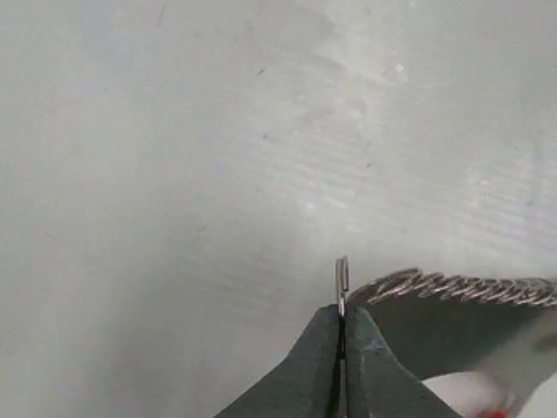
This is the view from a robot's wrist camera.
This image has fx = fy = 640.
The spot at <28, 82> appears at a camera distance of 0.25 metres.
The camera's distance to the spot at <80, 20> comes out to 0.25 metres.
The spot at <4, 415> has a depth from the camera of 0.25 metres.
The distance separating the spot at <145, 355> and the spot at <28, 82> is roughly 0.11 metres.
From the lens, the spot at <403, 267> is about 0.25 metres away.
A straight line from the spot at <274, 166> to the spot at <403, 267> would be 0.06 metres long.
